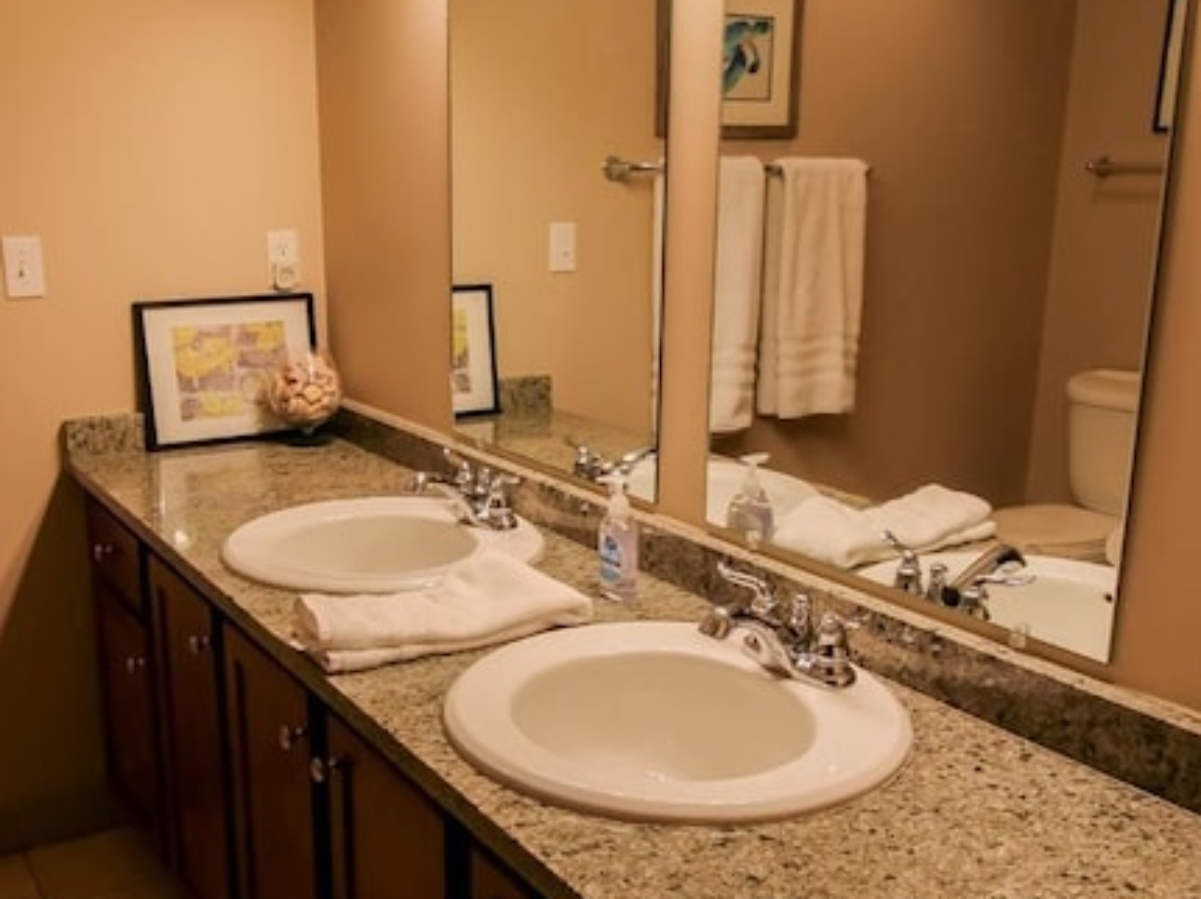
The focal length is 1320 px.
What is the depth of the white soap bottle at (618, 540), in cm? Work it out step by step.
Edge pixels: (619, 474), (619, 605)
Real span: about 17.0 cm
Span in the image = 605 - 474 = 131 px
Depth = focal length * real span / span in the image = 1320 * 17.0 / 131 = 171.3 cm
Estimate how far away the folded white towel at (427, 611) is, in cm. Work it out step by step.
Edge pixels: (311, 653), (573, 587)
Real span: about 31.8 cm
Span in the image = sqrt((573 - 311)^2 + (653 - 587)^2) = 270 px
Depth = focal length * real span / span in the image = 1320 * 31.8 / 270 = 155.5 cm
